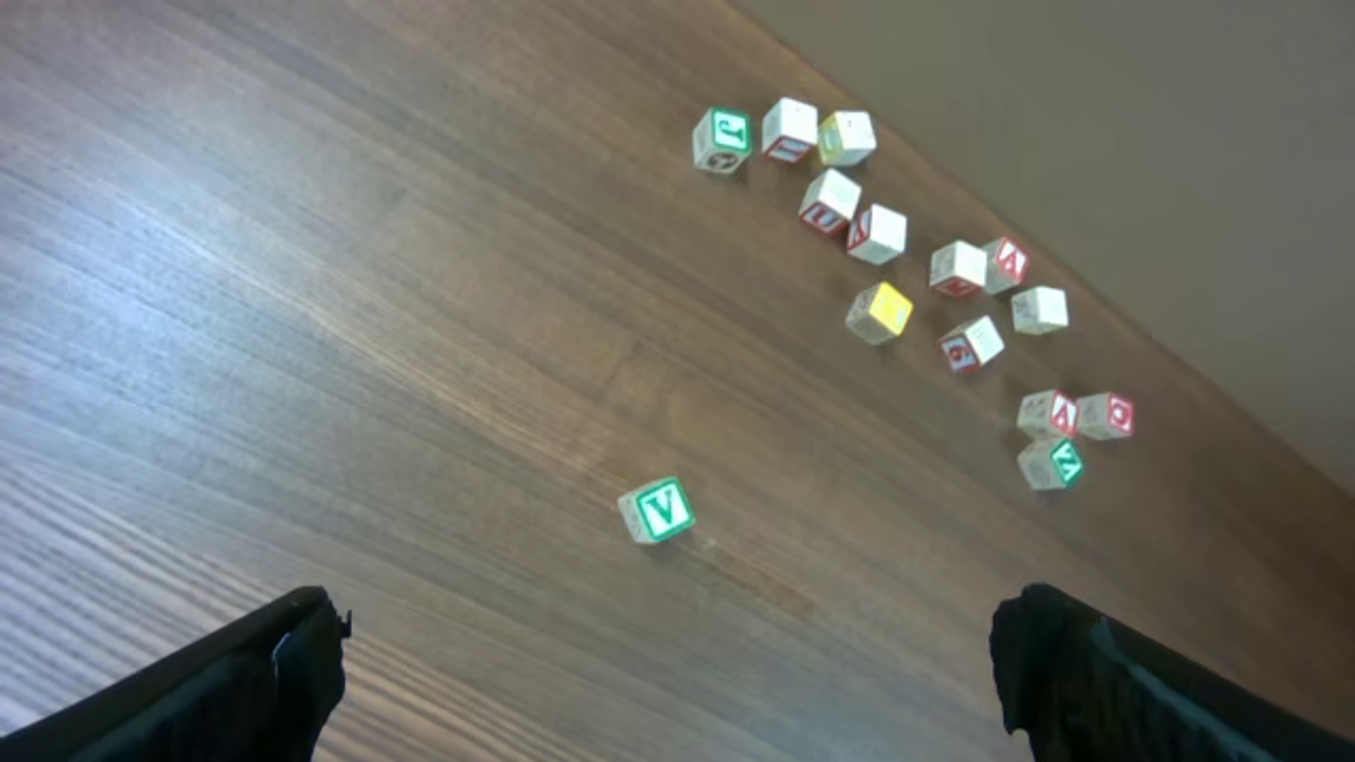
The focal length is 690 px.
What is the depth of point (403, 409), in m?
0.382
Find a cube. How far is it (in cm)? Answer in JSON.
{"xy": [657, 509], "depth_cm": 39.6}
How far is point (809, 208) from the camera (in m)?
0.502
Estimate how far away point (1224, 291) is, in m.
0.567
